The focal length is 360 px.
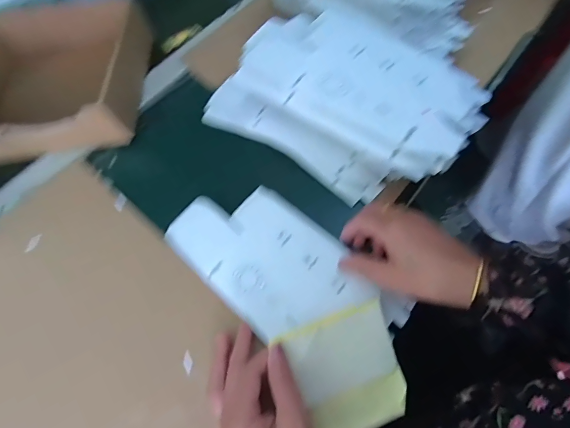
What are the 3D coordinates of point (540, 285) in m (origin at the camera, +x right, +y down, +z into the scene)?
(0.222, 0.062, 0.294)

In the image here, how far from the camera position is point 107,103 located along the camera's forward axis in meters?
0.474

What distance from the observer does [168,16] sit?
0.717 m

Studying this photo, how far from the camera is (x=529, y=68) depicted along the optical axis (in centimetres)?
107.5

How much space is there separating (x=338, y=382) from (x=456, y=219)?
0.962 metres

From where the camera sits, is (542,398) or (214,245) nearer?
(542,398)

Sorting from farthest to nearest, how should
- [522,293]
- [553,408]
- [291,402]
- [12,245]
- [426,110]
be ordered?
1. [12,245]
2. [426,110]
3. [291,402]
4. [522,293]
5. [553,408]

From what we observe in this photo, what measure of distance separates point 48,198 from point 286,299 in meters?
0.355

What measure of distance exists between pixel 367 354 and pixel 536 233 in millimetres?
792

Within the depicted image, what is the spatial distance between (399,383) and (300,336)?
0.360ft

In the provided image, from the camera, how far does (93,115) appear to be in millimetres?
483

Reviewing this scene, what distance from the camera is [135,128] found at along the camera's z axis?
532 millimetres

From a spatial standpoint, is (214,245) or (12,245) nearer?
(214,245)

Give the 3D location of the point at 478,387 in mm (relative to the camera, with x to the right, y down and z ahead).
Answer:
(216, 190, 393)

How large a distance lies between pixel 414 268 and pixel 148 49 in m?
0.523

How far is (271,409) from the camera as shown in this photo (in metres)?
0.327

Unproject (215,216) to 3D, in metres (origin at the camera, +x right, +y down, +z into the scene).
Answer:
(-0.082, 0.000, 0.460)

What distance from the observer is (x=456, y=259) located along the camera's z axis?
321mm

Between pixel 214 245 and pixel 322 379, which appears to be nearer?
pixel 322 379

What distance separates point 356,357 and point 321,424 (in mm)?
65

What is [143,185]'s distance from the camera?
538mm

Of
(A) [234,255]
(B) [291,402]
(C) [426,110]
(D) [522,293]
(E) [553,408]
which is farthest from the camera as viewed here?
(A) [234,255]

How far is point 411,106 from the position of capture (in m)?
0.381
